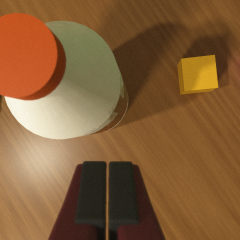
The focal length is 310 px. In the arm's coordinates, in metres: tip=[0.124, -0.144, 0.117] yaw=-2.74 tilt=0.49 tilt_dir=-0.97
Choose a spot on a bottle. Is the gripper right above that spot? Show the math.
Bottle: pixel (39, 67)
Spot straight below the gripper: (128, 148)
Gap right in the picture ≈ -0.024 m
Gap up in the picture ≈ 0.042 m
Picture right, in the arm's axes = (cos(yaw), sin(yaw)) = (cos(-2.74), sin(-2.74)) = (-0.920, -0.391)
Picture up, in the arm's axes = (-sin(yaw), cos(yaw)) = (0.391, -0.920)
Move = gap right × picture right + gap up × picture up = -0.024 × (-0.920, -0.391) + 0.042 × (0.391, -0.920) = (0.039, -0.029) m
Target = tip + move = (0.124, -0.144) + (0.039, -0.029) = (0.163, -0.173) m
Distance to move = √(0.039² + (-0.029)²) = 0.049 m
Lined up (within 0.02 m)? 0.049 ≥ 0.02, so no
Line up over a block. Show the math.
Block: pixel (197, 74)
Spot straight below the gripper: (128, 148)
Gap right in the picture ≈ 0.060 m
Gap up in the picture ≈ 0.066 m
Picture right, in the arm's axes = (cos(yaw), sin(yaw)) = (cos(-2.74), sin(-2.74)) = (-0.920, -0.391)
Picture up, in the arm's axes = (-sin(yaw), cos(yaw)) = (0.391, -0.920)
Move = gap right × picture right + gap up × picture up = 0.060 × (-0.920, -0.391) + 0.066 × (0.391, -0.920) = (-0.029, -0.084) m
Target = tip + move = (0.124, -0.144) + (-0.029, -0.084) = (0.095, -0.228) m
Distance to move = √((-0.029)² + (-0.084)²) = 0.089 m
Lined up before the move (within 0.02 m)? 0.089 ≥ 0.02, so no
